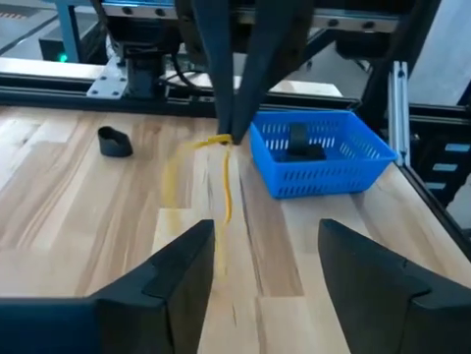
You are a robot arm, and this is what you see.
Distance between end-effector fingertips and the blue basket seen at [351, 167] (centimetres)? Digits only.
26.6

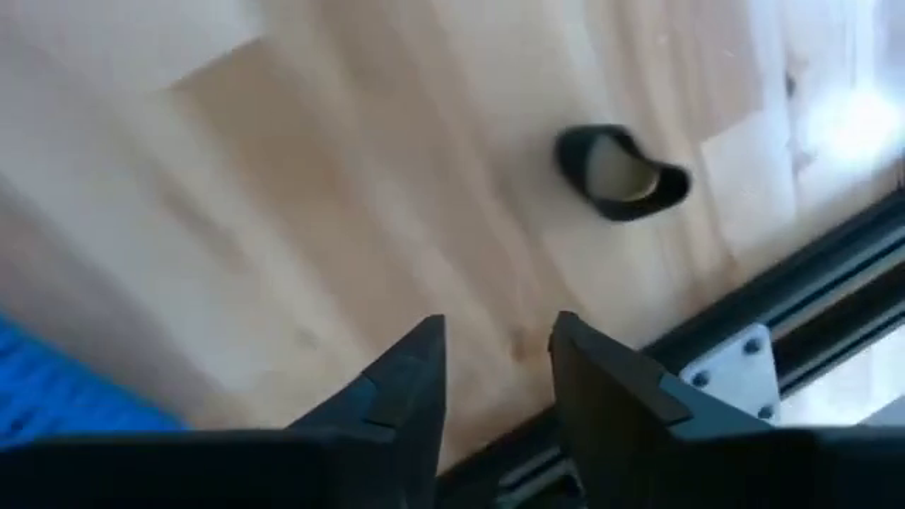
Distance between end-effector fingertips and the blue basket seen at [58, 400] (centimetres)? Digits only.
13.9

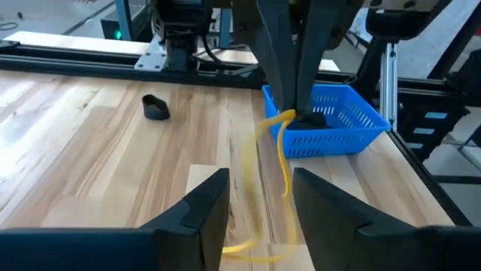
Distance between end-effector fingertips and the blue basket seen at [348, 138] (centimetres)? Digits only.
25.4

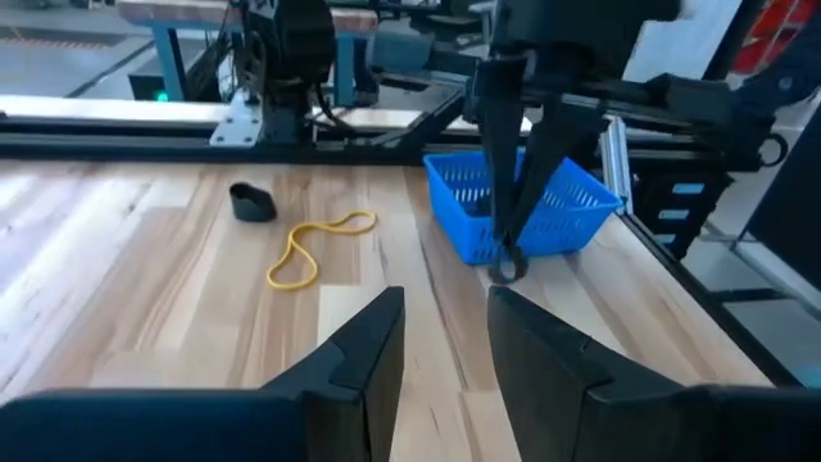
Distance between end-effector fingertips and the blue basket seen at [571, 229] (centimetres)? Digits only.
28.9

